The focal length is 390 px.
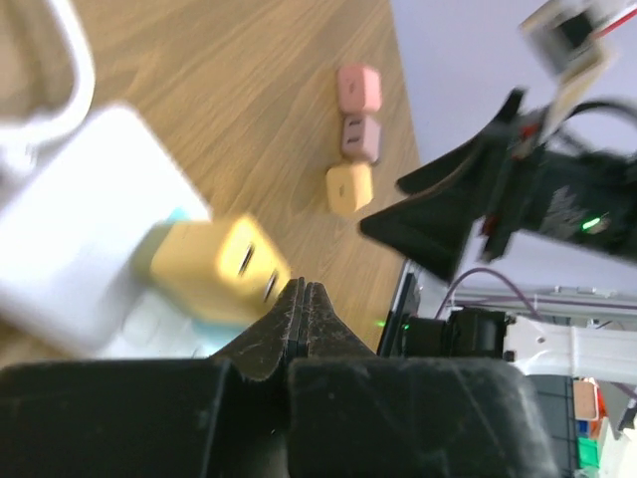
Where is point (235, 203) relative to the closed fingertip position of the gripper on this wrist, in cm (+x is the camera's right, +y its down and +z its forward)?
(-4.8, -4.2, 9.3)

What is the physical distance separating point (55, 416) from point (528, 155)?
24.0cm

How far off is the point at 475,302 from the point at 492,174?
2.215 ft

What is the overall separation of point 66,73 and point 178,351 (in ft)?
0.394

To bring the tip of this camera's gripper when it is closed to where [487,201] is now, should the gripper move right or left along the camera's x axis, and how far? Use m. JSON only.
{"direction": "right", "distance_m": 0.099}

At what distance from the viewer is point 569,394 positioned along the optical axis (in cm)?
211.9

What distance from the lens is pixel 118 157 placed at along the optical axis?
0.140 m

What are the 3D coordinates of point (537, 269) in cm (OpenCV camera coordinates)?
(45.1, 5.1, 80.5)

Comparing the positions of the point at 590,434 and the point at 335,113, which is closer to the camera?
the point at 335,113

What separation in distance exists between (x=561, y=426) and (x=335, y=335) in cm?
252.1

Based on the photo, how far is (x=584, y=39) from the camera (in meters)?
0.197

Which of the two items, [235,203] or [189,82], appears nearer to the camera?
[189,82]

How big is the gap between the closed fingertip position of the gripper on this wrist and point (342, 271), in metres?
0.243

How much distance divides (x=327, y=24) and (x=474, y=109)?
0.343 meters

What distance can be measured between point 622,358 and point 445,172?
297 millimetres

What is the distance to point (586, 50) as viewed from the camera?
0.198 meters

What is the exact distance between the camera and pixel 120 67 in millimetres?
171

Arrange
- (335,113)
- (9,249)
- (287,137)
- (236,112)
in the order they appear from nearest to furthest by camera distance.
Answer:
(9,249) → (236,112) → (287,137) → (335,113)

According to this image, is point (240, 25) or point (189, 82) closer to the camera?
point (189, 82)

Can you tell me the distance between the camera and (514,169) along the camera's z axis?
224mm

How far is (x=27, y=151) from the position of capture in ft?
0.423

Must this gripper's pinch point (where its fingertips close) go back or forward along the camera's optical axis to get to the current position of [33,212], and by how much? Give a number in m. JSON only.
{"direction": "back", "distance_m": 0.034}

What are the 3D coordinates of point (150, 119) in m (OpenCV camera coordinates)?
(-0.082, -0.060, 0.186)

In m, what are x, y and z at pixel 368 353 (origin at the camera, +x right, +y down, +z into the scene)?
(0.010, 0.022, 0.080)

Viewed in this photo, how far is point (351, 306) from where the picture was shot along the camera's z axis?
1.360 ft

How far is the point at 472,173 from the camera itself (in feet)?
0.718

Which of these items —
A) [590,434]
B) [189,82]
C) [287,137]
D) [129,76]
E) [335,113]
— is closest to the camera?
[129,76]
